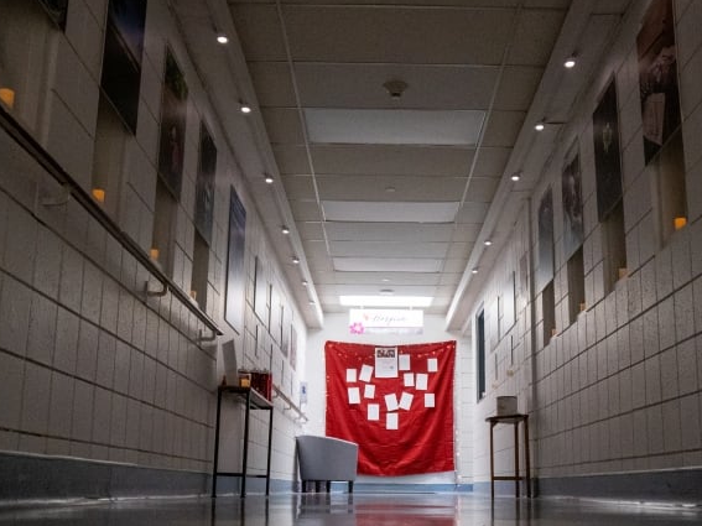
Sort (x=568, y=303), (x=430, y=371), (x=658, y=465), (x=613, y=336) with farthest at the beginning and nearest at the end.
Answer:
(x=430, y=371) > (x=568, y=303) > (x=613, y=336) > (x=658, y=465)

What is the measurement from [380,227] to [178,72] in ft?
15.7

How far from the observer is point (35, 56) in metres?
3.65

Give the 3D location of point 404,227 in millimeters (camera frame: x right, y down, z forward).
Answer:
(696, -468, 10291)

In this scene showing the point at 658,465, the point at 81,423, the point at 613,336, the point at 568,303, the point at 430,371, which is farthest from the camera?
the point at 430,371

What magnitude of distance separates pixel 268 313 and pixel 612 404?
219 inches

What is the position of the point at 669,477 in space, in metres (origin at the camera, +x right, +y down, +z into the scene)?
(1.81, 1.22, 4.38)

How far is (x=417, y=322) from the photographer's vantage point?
1443 cm

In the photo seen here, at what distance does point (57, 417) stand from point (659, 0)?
415cm

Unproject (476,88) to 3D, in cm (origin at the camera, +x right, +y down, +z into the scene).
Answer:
(106, -147, 665)

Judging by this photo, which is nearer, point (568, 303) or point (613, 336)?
point (613, 336)

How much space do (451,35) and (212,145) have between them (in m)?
2.35

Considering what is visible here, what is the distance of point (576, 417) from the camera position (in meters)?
6.67

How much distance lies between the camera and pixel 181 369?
5.93m

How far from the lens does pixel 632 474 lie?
5049mm

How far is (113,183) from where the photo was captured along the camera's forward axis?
4.63 meters

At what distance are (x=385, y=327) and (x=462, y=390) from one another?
83.0 inches

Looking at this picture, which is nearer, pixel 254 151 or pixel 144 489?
pixel 144 489

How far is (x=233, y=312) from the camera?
7.89 m

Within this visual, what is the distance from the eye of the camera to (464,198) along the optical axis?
30.3ft

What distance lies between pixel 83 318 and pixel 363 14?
9.84ft

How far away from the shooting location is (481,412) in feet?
43.3

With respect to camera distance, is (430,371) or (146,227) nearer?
(146,227)
